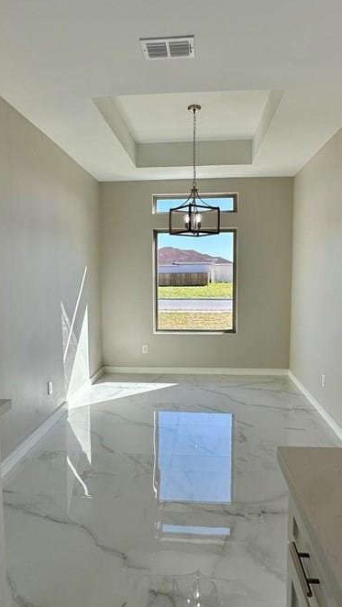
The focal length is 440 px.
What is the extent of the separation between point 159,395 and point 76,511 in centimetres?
254

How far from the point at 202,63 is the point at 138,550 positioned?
9.04ft

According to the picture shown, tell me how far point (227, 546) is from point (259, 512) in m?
0.41

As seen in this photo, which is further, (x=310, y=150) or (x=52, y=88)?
(x=310, y=150)

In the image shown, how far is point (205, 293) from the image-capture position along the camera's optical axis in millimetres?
6241

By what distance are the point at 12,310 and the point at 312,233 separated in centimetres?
326

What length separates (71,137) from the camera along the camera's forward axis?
404cm

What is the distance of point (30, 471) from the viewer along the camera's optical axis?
3.21 meters

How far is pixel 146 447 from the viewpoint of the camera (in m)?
3.62

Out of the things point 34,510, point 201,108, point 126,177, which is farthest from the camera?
point 126,177

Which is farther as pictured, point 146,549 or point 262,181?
point 262,181

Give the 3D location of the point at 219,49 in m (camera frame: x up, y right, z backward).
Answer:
(1.43, 0.27, -2.48)

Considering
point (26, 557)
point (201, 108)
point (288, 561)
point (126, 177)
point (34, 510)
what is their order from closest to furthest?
point (288, 561)
point (26, 557)
point (34, 510)
point (201, 108)
point (126, 177)

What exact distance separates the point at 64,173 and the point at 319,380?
337 centimetres

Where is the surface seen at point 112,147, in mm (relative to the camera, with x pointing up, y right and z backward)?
(1554, -583, -4404)

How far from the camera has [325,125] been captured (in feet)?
12.2

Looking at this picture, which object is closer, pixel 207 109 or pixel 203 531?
pixel 203 531

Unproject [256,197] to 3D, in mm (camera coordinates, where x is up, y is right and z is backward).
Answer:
(1427, 1149, -5964)

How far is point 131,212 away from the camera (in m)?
6.17

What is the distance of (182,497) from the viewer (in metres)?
2.83

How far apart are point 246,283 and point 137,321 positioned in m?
1.60

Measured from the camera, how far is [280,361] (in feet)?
20.0

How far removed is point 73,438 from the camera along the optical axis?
3.84 m
